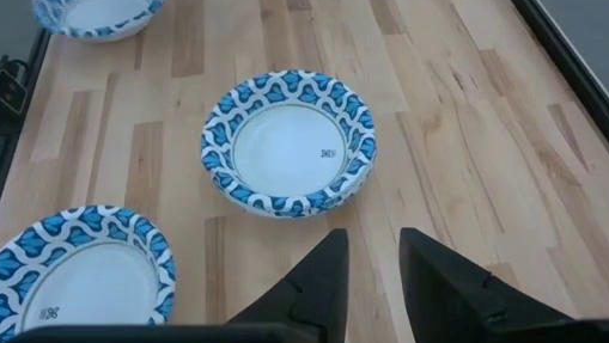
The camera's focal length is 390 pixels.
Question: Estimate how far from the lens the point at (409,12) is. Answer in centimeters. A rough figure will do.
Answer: 60 cm

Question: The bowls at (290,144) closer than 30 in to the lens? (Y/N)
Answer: Y

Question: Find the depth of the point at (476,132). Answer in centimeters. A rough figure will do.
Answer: 47 cm

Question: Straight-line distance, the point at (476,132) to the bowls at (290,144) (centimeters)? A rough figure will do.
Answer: 23 cm

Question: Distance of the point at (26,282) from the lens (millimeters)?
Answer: 392 mm

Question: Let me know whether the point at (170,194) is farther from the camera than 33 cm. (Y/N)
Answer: Y

